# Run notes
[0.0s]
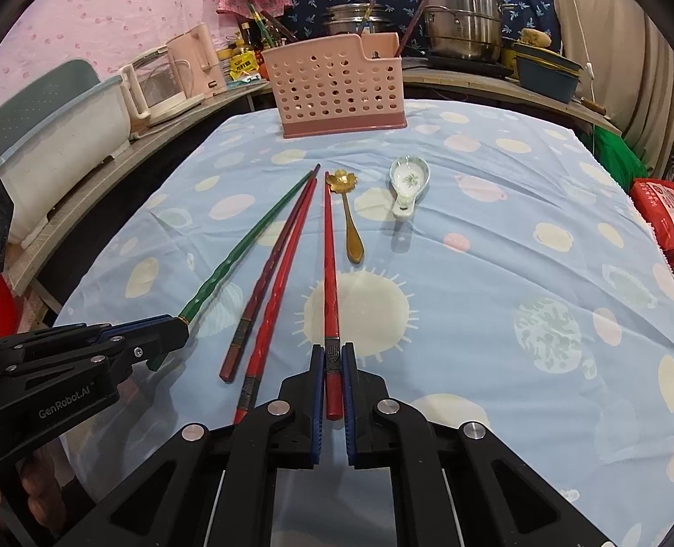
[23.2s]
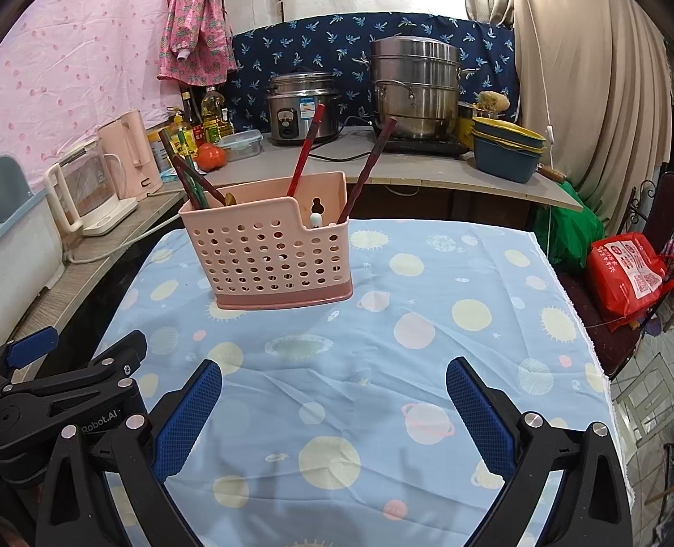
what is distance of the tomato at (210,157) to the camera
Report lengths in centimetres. 72.6 centimeters.
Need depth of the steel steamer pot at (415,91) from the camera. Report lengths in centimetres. 62.0 centimeters.
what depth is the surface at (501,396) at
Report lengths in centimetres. 6.9 centimeters.
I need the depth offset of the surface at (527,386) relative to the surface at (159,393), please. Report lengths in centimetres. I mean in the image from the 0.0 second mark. -2.6 centimeters.
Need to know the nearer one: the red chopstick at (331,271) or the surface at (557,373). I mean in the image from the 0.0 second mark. The surface at (557,373).
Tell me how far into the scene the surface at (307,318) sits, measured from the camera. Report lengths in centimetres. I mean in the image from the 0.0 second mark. 16.0 centimeters.
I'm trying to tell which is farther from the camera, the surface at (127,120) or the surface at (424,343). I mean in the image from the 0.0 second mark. The surface at (127,120).
